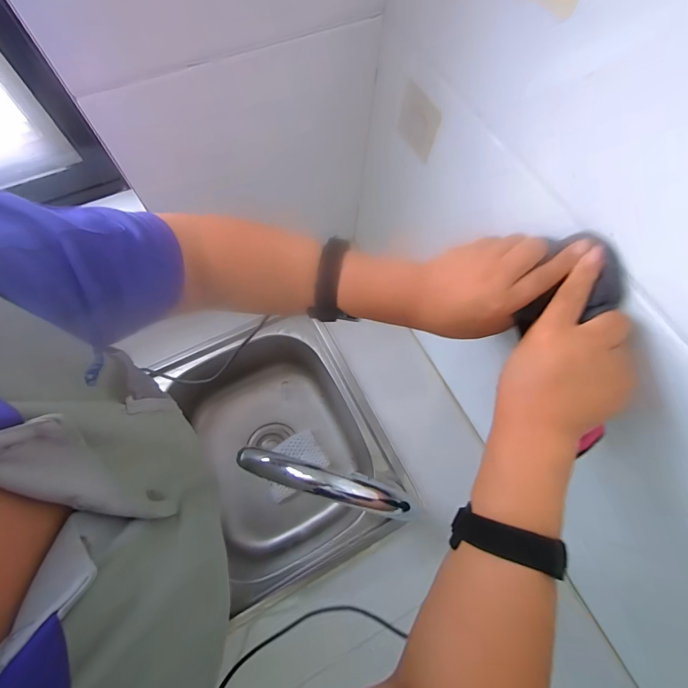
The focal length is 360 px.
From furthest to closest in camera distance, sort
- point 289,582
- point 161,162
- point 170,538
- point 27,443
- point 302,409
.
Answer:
point 302,409, point 289,582, point 161,162, point 170,538, point 27,443

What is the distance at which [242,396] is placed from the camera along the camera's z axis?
2.508 ft

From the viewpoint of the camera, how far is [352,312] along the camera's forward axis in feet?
1.086

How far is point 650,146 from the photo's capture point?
0.875 m

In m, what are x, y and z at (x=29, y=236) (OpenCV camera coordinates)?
(-0.185, -0.063, 0.205)

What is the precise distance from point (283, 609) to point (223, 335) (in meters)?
0.429

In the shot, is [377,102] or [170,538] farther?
[377,102]

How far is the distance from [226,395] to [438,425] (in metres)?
0.431

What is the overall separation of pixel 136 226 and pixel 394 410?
1.616 ft

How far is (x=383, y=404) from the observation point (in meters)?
0.646

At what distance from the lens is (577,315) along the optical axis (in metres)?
0.274

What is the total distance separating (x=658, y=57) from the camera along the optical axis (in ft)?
2.587

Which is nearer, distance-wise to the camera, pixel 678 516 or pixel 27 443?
pixel 27 443

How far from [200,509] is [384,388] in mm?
418

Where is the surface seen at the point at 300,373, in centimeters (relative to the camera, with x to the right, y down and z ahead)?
(-9.6, 6.3, 78.3)

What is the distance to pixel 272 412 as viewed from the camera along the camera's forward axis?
77.2 centimetres

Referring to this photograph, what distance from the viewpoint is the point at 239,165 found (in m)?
0.488

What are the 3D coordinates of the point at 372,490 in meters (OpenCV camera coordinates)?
(0.024, 0.121, 0.305)

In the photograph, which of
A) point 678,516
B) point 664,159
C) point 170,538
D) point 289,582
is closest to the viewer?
point 170,538

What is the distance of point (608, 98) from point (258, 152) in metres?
0.913

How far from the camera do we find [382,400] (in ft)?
2.129

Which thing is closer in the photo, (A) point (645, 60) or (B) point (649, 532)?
(B) point (649, 532)

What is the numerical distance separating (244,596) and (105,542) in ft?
1.340
